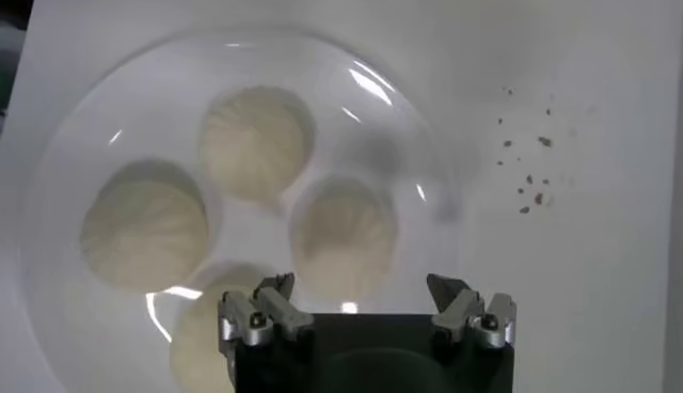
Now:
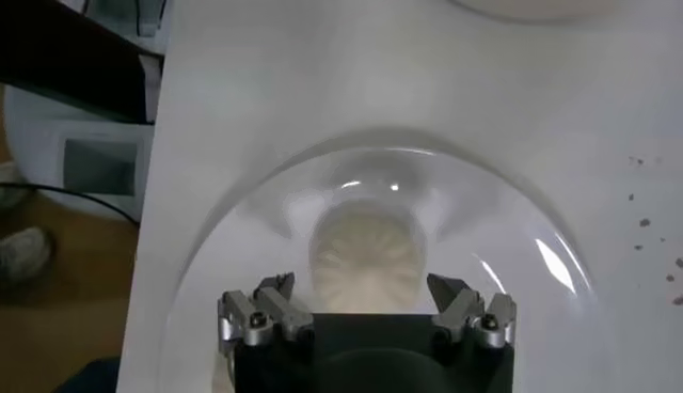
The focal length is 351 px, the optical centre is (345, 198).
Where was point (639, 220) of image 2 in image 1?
[503, 141]
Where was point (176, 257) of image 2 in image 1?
[55, 122]
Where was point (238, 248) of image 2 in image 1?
[122, 113]
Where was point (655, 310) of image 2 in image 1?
[505, 216]
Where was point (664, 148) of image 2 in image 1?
[530, 84]
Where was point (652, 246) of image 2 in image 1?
[510, 163]
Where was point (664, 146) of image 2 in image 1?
[530, 82]
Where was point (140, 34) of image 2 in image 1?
out of view
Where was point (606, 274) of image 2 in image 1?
[471, 184]
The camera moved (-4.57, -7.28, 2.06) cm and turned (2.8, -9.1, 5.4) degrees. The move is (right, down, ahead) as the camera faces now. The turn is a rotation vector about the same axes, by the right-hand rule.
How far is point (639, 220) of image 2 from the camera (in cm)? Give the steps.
Same point in image 1: (503, 141)
Lens distortion: small
Corrected for the turn = (503, 141) rotated by (-2.8, 9.1, -5.4) degrees = (568, 136)
Parallax in y = 136 - 220 = -84 px
Pixels from centre = 136 - 198 = -62 px
Depth = (focal length · move down - pixels from centre · move ahead) / parallax = (351 · (-7.28) - (-62) · 2.06) / (-84) = (-2555.28 - (-127.72)) / (-84) = -2427.56 / (-84) = 28.9 cm
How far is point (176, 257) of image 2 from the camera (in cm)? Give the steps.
Same point in image 1: (55, 122)
Lens distortion: small
Corrected for the turn = (55, 122) rotated by (-2.8, 9.1, -5.4) degrees = (136, 169)
Parallax in y = 169 - 257 = -88 px
Pixels from centre = 169 - 198 = -29 px
Depth = (focal length · move down - pixels from centre · move ahead) / parallax = (351 · (-7.28) - (-29) · 2.06) / (-88) = (-2555.28 - (-59.74)) / (-88) = -2495.54 / (-88) = 28.4 cm
